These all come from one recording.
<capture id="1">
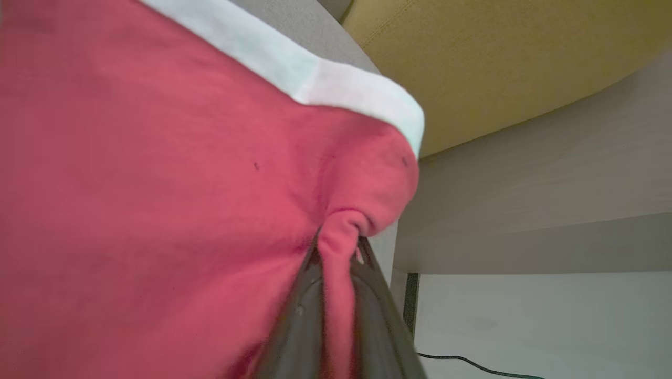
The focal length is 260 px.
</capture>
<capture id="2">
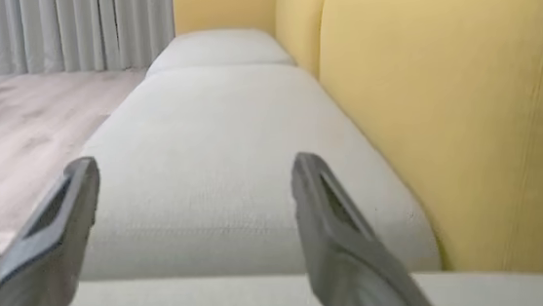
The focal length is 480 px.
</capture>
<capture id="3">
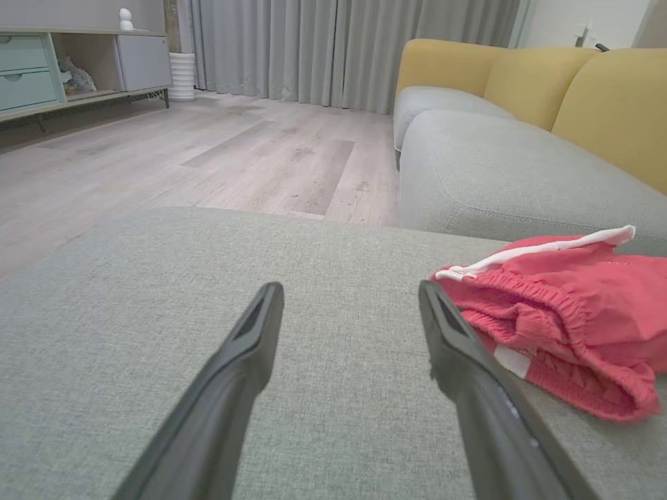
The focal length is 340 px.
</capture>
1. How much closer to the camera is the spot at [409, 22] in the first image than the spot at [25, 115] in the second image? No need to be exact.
199 centimetres
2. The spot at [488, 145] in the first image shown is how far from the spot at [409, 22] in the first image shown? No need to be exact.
27 centimetres
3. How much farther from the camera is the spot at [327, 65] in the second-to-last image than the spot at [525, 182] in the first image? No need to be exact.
104 centimetres
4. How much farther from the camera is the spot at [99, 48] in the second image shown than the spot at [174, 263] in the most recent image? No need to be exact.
321 centimetres
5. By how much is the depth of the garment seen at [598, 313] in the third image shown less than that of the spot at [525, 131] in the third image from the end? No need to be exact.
26 centimetres
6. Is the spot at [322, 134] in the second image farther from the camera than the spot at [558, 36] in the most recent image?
No
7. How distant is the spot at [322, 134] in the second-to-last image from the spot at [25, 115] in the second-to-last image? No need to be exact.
200 centimetres
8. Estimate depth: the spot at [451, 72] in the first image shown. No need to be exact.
37 centimetres
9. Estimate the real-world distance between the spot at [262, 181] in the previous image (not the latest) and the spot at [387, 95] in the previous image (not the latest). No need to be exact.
34 centimetres
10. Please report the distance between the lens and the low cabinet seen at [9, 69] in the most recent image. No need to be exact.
146 centimetres
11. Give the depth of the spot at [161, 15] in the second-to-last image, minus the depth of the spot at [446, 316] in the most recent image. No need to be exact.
339 centimetres
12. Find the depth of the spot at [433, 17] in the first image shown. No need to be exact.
32 centimetres
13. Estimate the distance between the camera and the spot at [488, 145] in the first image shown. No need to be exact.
48 centimetres
